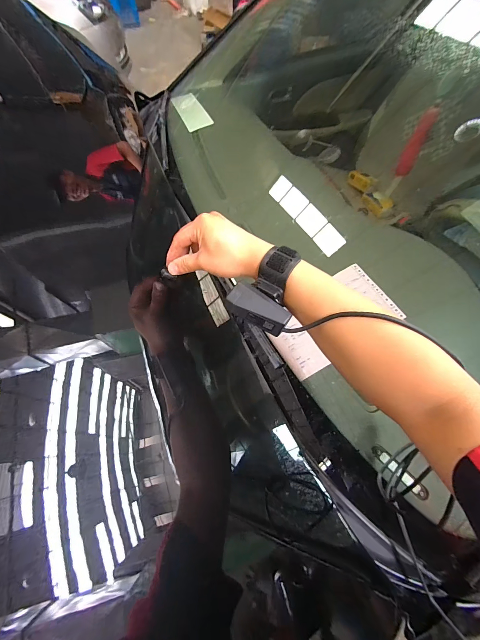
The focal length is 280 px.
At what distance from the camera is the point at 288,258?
0.981 ft

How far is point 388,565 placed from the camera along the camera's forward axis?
1.393ft

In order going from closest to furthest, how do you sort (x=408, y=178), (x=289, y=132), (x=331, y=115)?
(x=408, y=178)
(x=331, y=115)
(x=289, y=132)

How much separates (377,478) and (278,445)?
177 millimetres

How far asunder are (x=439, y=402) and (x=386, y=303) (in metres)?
0.324

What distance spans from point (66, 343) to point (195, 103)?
6.518 ft

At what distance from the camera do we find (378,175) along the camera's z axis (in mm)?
1464

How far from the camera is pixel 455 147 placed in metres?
1.154

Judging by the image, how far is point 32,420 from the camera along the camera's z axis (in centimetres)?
204.6

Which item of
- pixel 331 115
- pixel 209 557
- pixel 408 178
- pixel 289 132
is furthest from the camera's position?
pixel 289 132

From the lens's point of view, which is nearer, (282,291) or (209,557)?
(282,291)

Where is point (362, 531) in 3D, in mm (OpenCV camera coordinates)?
(192, 331, 442)

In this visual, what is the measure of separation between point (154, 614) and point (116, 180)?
1.646 metres

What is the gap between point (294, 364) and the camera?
0.502 metres

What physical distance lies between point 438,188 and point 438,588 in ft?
4.685

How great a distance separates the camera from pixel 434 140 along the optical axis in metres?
1.207

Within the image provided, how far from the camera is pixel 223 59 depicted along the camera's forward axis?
1.017 meters

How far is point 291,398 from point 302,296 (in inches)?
10.16

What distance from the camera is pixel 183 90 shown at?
1.037 m

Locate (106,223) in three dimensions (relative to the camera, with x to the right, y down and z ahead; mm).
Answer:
(-1039, -749, 2214)

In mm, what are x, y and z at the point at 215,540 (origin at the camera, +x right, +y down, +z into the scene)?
(-34, 306, 392)

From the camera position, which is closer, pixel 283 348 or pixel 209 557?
pixel 209 557

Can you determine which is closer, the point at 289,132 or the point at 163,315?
the point at 163,315
